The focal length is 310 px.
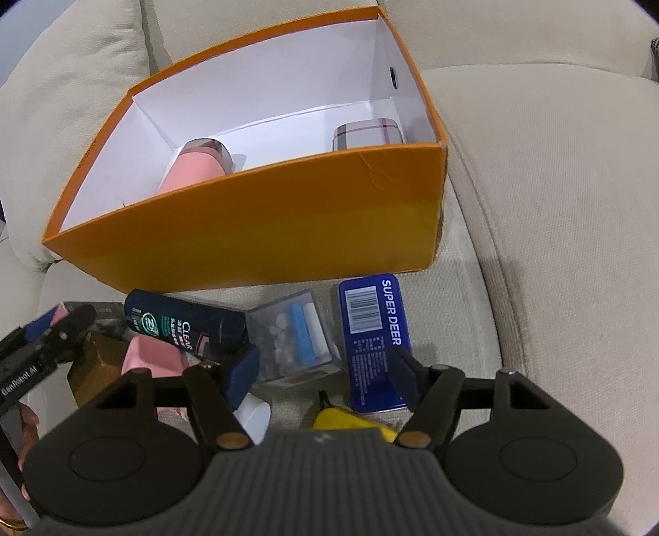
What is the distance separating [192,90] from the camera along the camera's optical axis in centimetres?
26.3

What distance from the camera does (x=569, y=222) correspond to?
203 millimetres

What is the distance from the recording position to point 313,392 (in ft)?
0.666

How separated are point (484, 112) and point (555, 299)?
21.5 cm

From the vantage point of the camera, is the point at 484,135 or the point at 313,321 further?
the point at 484,135

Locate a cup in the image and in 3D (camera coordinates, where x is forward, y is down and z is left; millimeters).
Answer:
(194, 169), at (242, -99, 126)

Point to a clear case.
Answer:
(293,334)

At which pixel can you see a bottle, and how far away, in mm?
[185, 326], 203 mm

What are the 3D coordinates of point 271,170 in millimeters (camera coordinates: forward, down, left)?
(122, -46, 27)

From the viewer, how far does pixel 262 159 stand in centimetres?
29.6

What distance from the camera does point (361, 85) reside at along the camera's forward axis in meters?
0.275

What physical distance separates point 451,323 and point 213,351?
6.54 inches

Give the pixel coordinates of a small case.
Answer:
[367,134]

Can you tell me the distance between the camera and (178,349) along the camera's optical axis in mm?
213

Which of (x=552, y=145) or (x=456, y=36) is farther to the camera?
(x=456, y=36)

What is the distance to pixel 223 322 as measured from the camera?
19.7 cm

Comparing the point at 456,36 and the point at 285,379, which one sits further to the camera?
the point at 456,36

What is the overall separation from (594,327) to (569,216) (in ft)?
0.322

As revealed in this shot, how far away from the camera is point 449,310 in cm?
20.6

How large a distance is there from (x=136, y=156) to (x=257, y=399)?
0.971ft

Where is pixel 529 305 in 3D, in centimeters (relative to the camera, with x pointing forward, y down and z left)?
(19.1, 1.8, -14.2)

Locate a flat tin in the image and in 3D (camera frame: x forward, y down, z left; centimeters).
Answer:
[375,342], at (19.4, 4.0, -2.6)

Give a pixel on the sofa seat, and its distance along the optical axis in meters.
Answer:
(556,248), 0.199 meters
